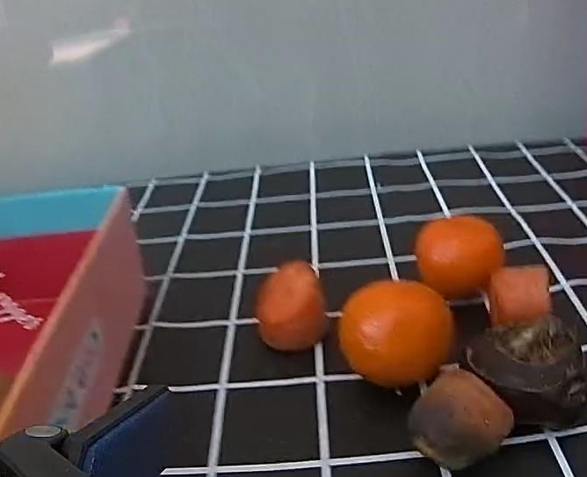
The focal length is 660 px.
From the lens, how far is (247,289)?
0.327m

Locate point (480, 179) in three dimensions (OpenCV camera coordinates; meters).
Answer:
(0.122, -0.039, 0.418)

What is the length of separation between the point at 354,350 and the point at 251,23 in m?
0.322

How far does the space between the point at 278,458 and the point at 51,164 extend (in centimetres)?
38.7

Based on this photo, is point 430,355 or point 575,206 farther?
point 575,206

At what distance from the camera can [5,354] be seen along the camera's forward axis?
285 mm

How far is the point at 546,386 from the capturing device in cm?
20.1

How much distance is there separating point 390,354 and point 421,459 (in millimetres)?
39

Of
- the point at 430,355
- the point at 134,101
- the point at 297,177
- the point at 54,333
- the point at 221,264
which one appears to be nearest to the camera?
the point at 54,333

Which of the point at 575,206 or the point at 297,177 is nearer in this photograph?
the point at 575,206

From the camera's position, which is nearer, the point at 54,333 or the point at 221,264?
the point at 54,333

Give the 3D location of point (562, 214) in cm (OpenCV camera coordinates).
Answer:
(15.6, -1.4, 36.1)

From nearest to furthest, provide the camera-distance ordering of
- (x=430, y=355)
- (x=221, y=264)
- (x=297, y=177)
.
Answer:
(x=430, y=355) → (x=221, y=264) → (x=297, y=177)

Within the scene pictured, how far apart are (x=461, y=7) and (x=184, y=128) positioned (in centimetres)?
23.5

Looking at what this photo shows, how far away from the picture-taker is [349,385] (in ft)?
0.820

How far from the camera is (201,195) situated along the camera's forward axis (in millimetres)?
445

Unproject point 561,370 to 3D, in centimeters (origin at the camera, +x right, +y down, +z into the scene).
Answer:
(8.9, 4.5, 20.4)

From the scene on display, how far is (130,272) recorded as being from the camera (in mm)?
297

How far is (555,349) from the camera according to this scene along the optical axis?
0.210 meters

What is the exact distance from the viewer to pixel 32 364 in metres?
0.179

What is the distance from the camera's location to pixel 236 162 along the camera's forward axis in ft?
1.709

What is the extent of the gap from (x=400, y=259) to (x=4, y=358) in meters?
0.203

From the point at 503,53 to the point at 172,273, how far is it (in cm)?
31.0
